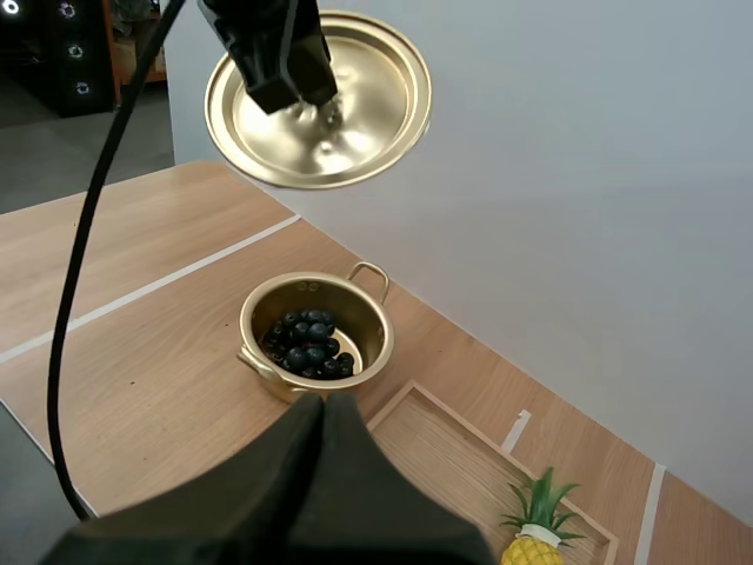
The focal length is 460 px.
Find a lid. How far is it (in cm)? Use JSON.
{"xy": [353, 118], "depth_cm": 34.4}
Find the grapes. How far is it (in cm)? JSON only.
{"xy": [306, 344], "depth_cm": 49.5}
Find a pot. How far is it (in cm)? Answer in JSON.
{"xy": [353, 316], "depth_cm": 56.1}
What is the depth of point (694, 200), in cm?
41.2
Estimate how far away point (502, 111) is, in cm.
47.7
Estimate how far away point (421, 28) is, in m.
0.486
